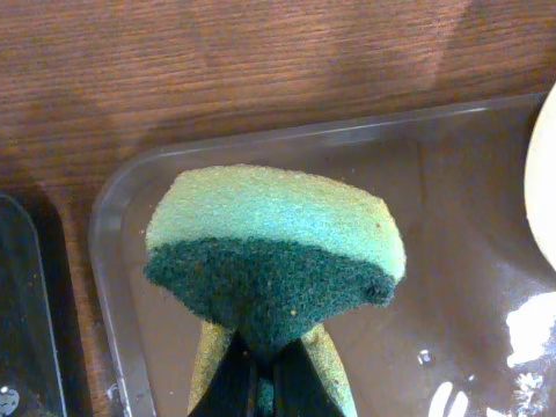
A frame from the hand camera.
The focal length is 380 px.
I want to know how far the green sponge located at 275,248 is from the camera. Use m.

0.07

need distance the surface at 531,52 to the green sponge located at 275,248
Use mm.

230

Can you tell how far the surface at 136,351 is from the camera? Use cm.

21

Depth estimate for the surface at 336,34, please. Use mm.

207

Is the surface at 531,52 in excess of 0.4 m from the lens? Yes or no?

No.

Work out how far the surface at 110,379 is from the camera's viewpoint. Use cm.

21

